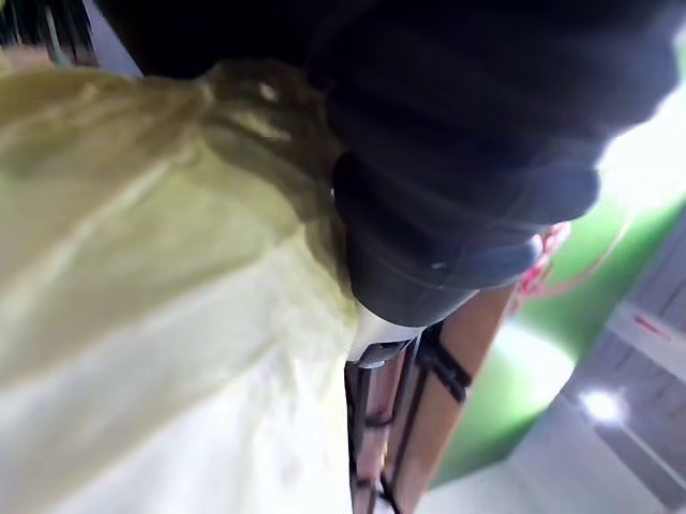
Query: Depth to the cabbage at pixel (138, 322), please. Measure in cm.
Result: 7.3 cm
Query: Is the spot at pixel (100, 478) more distant from the camera than 9.8 cm? (yes/no)
Result: no
Query: Estimate the real-world distance between the spot at pixel (129, 187) and the cabbage at pixel (138, 322). Measure in cm.
Result: 3.9 cm
Query: What's nearer the camera in this picture, the spot at pixel (579, 161) or the spot at pixel (279, 303)?
Result: the spot at pixel (579, 161)
Query: Of the two, the spot at pixel (129, 187) and the spot at pixel (468, 40), which one is farther back?
Result: the spot at pixel (129, 187)
